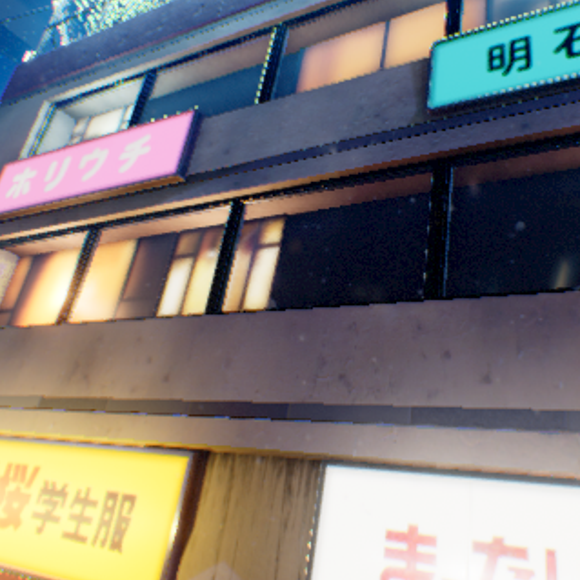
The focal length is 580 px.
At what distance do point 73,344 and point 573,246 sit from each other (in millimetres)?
6133

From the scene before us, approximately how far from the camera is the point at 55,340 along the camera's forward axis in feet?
26.8

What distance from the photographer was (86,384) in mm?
7457

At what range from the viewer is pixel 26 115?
11.7m

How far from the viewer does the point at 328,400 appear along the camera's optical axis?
17.8 feet

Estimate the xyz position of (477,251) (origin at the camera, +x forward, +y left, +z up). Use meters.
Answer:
(5.81, -1.95, 0.41)

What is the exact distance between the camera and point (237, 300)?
7.44 meters

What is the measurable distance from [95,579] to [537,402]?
15.5 ft

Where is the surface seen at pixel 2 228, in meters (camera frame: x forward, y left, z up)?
(10.31, 4.73, 1.10)

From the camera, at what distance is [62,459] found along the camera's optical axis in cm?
736

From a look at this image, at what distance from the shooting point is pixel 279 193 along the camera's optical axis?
7.02 metres

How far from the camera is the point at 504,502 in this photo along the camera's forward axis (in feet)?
14.3

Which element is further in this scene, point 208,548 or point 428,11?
point 428,11

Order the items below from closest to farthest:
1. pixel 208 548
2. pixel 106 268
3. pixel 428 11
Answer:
pixel 208 548
pixel 428 11
pixel 106 268

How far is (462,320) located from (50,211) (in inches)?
285

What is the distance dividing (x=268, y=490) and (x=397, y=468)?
143 cm

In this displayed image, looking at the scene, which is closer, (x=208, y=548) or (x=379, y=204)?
(x=208, y=548)

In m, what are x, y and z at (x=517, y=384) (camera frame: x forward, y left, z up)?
(4.48, -1.80, -0.73)

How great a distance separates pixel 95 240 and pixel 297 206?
330 centimetres

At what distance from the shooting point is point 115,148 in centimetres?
905

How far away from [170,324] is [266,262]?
53.8 inches

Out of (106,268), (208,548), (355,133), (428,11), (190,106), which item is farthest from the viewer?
(190,106)

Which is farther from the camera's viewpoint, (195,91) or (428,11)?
(195,91)
